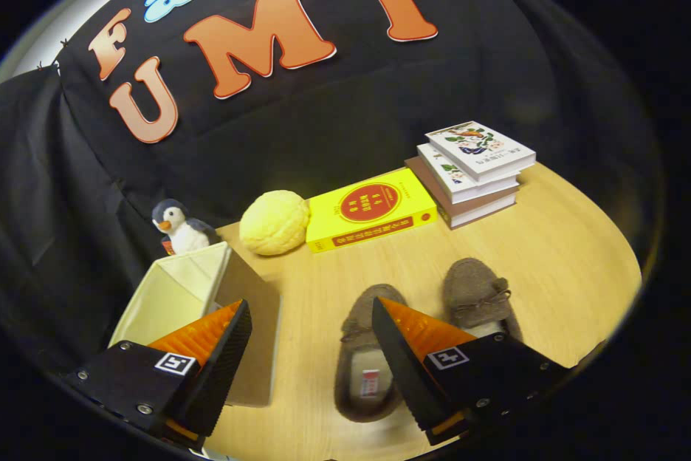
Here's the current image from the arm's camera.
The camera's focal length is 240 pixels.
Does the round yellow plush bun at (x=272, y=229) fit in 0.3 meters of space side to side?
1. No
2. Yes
2
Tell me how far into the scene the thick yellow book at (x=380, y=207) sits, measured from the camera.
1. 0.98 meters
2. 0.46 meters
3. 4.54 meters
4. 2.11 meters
2
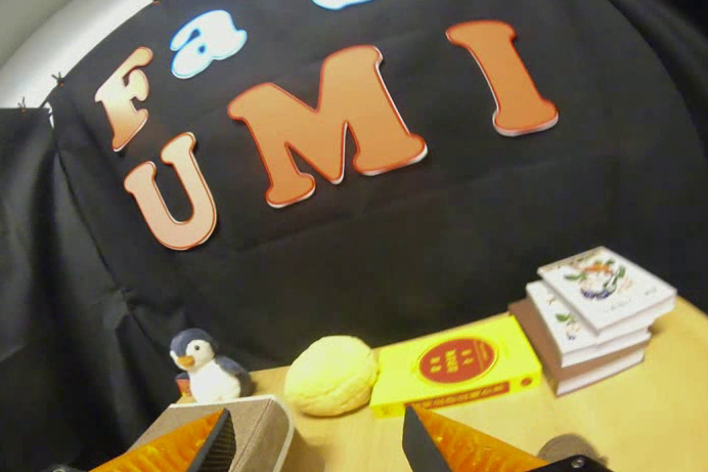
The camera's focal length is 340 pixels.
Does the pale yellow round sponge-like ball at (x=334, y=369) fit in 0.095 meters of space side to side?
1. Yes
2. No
2
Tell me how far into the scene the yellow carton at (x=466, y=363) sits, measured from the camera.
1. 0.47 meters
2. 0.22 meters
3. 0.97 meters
1
